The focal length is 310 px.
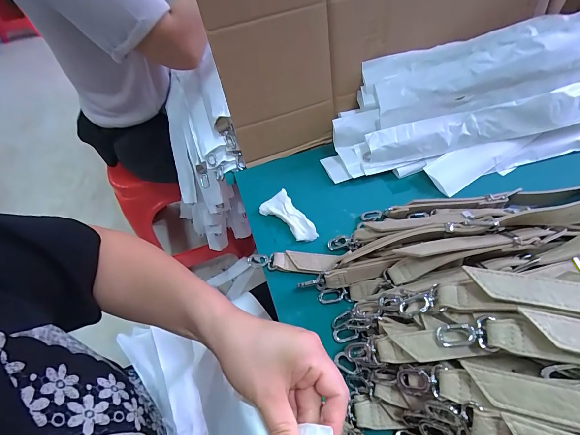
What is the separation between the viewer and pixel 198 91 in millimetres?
650

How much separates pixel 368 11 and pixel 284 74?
155 mm

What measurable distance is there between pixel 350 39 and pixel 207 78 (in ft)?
0.997

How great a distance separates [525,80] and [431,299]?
1.291 ft

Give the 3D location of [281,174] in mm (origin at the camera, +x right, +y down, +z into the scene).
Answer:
(-14, -72, 521)

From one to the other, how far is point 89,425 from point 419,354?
246 millimetres

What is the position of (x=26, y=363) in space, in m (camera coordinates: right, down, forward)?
(-0.162, 0.090, 0.190)

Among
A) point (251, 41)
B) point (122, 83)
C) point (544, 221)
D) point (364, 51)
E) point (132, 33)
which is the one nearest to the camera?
point (544, 221)

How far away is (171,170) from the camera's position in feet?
2.788

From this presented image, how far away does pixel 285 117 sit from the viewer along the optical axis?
0.500 metres

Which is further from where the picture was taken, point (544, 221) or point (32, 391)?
point (544, 221)

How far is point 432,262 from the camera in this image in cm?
31.7

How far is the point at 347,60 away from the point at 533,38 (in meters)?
0.259

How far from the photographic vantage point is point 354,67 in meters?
0.472

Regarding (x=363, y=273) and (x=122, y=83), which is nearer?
(x=363, y=273)

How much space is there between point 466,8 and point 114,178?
93.6 cm

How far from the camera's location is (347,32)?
1.466 ft

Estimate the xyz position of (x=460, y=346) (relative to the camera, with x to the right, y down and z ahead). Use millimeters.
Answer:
(133, 101, 242)

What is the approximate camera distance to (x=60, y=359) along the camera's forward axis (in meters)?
0.212

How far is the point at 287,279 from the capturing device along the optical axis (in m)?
0.396

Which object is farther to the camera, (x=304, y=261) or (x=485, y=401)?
(x=304, y=261)

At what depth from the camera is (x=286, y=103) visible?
1.578ft

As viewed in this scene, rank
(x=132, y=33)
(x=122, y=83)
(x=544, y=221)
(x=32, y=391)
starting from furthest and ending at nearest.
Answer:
1. (x=122, y=83)
2. (x=132, y=33)
3. (x=544, y=221)
4. (x=32, y=391)
